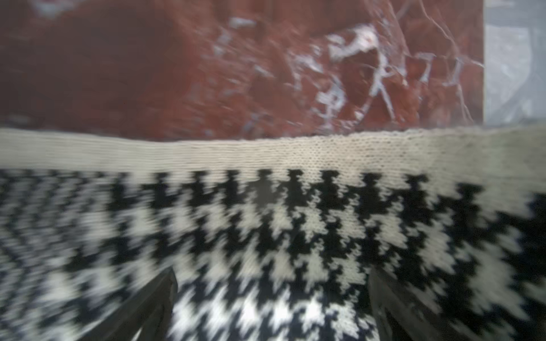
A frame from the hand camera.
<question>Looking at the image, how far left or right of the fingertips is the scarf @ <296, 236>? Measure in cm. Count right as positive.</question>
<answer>+1.5</answer>
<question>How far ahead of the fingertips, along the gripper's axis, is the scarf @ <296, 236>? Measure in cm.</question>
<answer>2.8</answer>
